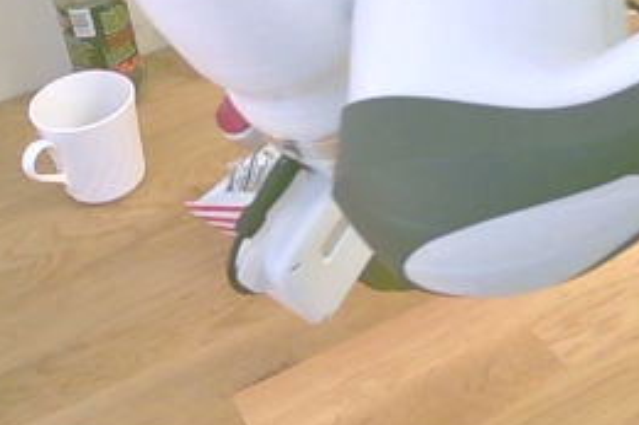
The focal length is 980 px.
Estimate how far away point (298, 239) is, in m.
0.452
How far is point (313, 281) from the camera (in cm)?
47.8
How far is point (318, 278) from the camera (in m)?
0.481
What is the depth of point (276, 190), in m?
0.444
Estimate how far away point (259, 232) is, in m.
0.449
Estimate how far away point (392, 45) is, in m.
0.305
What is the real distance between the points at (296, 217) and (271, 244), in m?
0.017
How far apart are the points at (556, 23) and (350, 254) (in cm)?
23.3
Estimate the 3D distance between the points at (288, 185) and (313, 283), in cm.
5.9
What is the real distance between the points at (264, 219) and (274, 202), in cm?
1.1
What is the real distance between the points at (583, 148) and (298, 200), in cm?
21.6
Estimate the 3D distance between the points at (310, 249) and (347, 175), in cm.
17.1
